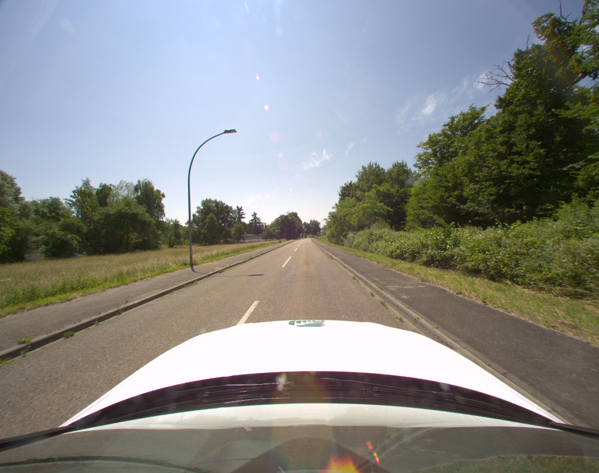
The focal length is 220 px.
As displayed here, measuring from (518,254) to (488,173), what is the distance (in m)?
14.4

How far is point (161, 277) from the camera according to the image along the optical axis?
898 centimetres

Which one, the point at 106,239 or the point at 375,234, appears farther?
the point at 106,239

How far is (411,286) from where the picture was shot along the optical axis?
19.5 feet

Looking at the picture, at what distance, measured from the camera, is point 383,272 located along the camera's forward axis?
8185mm

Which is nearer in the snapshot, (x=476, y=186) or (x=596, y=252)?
(x=596, y=252)

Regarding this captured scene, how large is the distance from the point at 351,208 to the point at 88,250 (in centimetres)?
4941

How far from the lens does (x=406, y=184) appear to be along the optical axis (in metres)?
38.7

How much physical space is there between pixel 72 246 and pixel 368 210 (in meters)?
46.5

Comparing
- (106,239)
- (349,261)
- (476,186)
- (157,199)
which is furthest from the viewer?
(157,199)

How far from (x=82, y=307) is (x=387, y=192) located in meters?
36.8

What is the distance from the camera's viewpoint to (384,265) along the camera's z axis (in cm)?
971

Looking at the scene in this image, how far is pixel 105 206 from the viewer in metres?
52.5

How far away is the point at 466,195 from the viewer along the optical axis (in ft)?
66.8

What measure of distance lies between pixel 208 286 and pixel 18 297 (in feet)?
19.5

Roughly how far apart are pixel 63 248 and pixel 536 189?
2283 inches

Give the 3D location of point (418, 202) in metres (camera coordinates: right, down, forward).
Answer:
(14.74, -4.15, 28.89)

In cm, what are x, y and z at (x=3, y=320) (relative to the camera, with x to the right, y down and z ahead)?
(-599, 168, 448)

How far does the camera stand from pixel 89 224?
45.5 m

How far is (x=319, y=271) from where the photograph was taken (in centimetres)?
962

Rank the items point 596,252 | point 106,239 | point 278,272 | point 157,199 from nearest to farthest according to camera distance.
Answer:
point 596,252
point 278,272
point 106,239
point 157,199

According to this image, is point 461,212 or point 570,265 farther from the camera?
point 461,212

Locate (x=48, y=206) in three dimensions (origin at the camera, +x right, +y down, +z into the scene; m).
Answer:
(-60.75, -6.78, 53.26)
